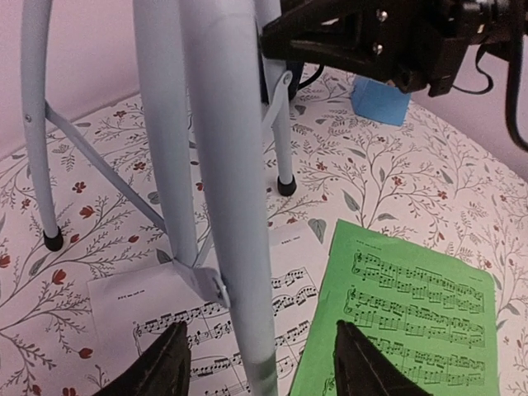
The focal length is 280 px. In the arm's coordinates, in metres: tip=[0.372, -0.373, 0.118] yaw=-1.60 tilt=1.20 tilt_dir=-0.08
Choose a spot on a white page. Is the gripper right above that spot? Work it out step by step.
White page: pixel (166, 313)
Where the gripper would land: (262, 336)
Offset right in the image ~ -0.060 m
Offset up in the image ~ 0.040 m
Image right, in the arm's axes = (cos(yaw), sin(yaw)) = (cos(-1.60), sin(-1.60)) = (-0.029, -1.000)
Image up, in the arm's axes = (-sin(yaw), cos(yaw)) = (1.000, -0.029)
Move = offset right * image right + offset up * image up = -0.060 * (-0.029, -1.000) + 0.040 * (1.000, -0.029) = (0.042, 0.059) m
Goal = tip + move = (0.372, -0.373) + (0.042, 0.059) = (0.414, -0.314) m
Length of the move = sqrt(0.042**2 + 0.059**2) = 0.072 m
Lined up (within 0.02 m)? 0.072 >= 0.02, so no
